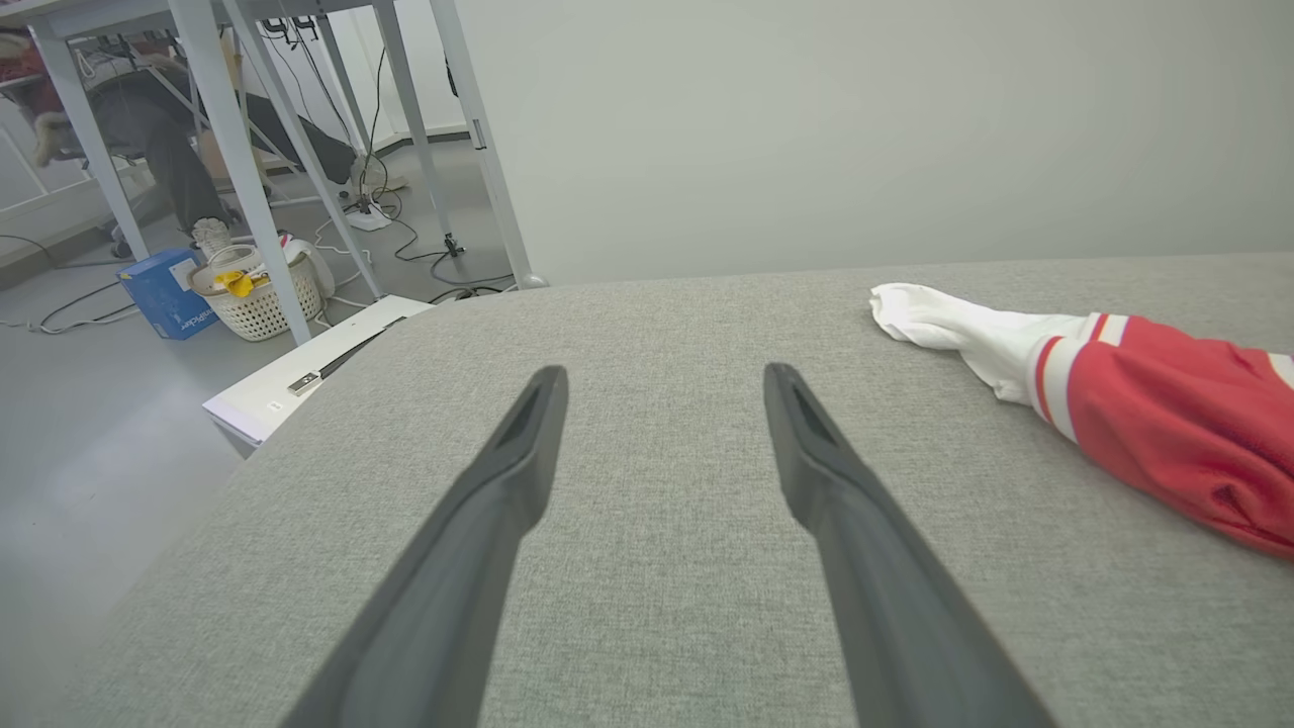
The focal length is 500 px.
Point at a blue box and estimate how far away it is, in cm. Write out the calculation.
Location: (167, 292)
Opposite edges: (152, 256), (189, 335)
Size in pixels = √((189 - 152)² + (335 - 256)²) = 87 px
Actual size ≈ 20.8 cm
Depth = focal length · actual size / size in pixels = 500 · 20.8 / 87 = 119.5 cm
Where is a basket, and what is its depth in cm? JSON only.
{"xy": [253, 297], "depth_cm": 109.1}
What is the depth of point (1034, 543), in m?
0.167
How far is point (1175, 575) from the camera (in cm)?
15.0
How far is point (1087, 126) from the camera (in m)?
0.449
